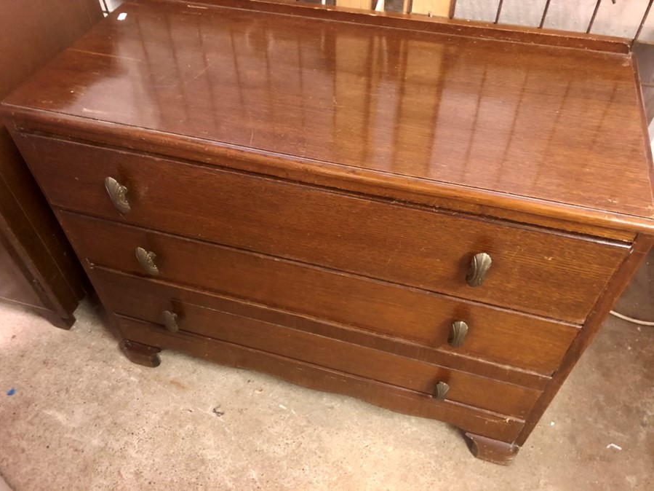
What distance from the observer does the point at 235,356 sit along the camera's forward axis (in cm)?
124

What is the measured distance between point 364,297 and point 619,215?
0.42 meters

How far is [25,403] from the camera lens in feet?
4.30

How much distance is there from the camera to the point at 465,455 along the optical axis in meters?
1.23

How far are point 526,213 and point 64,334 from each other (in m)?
1.26

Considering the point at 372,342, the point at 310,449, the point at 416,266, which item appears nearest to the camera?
the point at 416,266

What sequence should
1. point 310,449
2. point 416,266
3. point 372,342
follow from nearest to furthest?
point 416,266 < point 372,342 < point 310,449

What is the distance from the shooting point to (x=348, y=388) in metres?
1.18

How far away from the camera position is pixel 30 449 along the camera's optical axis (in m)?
1.24

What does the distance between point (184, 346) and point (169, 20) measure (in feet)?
2.35

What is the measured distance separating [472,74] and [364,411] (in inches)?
32.1

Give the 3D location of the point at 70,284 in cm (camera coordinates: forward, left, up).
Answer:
(141, 68, -10)

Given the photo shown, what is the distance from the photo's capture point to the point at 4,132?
109cm

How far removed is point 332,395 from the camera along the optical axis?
4.37ft

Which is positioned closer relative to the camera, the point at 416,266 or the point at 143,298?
the point at 416,266

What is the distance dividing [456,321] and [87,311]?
1071 millimetres

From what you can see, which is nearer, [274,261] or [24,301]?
[274,261]

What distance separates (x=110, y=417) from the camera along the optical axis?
4.24 ft

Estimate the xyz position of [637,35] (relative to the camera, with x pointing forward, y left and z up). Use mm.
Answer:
(987, -575, 389)

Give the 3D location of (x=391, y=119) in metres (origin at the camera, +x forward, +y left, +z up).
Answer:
(0.82, -0.10, 0.19)

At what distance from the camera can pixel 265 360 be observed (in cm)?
121

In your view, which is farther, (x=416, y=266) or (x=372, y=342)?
(x=372, y=342)

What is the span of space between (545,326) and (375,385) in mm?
415
